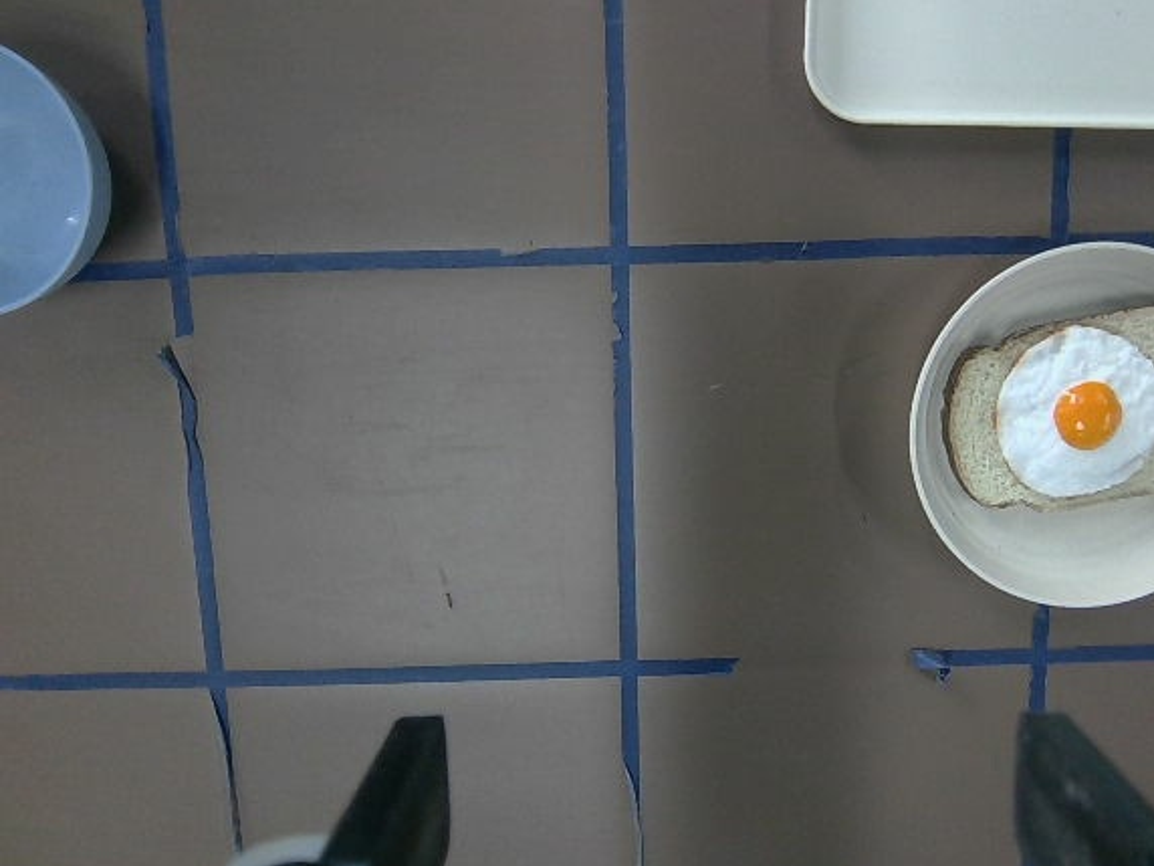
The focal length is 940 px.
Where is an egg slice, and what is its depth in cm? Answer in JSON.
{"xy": [1082, 408], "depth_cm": 49.5}
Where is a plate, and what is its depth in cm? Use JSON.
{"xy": [1114, 552], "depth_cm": 53.1}
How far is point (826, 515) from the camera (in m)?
0.534
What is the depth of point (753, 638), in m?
0.545
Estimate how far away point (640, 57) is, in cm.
49.5
